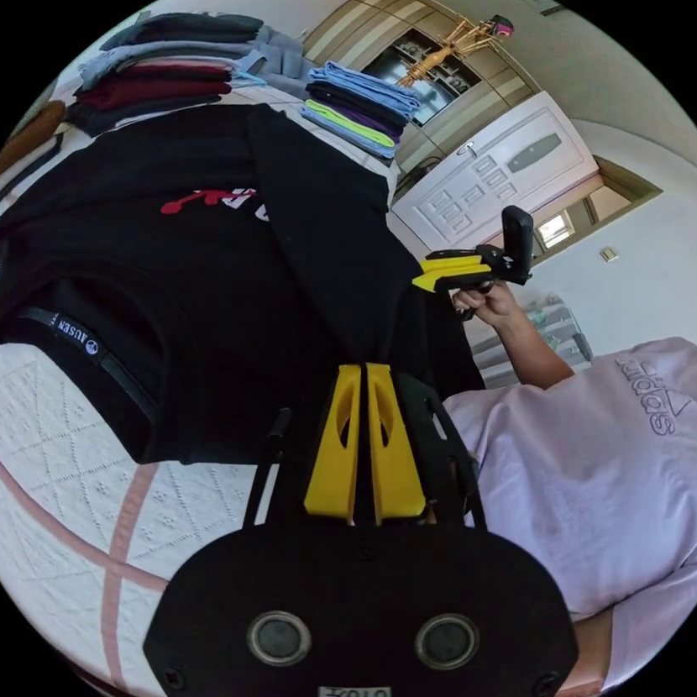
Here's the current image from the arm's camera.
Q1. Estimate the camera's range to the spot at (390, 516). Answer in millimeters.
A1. 57 mm.

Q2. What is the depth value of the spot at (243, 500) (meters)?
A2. 0.167 m.

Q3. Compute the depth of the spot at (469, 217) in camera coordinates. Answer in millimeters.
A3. 2286 mm.

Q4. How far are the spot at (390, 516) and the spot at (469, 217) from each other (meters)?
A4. 3.045 m.

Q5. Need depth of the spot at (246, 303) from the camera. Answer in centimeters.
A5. 23.8 cm.

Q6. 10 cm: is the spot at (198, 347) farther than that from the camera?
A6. Yes.

